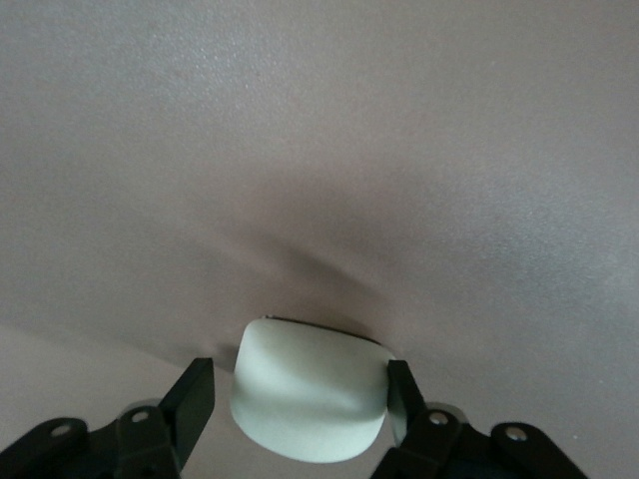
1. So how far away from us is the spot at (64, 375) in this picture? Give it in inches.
7 inches
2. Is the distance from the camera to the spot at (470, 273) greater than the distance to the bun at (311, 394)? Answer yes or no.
Yes
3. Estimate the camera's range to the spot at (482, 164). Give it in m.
0.14 meters
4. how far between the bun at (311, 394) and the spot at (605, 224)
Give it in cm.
13 centimeters
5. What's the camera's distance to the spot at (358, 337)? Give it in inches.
6 inches
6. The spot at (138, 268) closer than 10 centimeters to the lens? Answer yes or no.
No
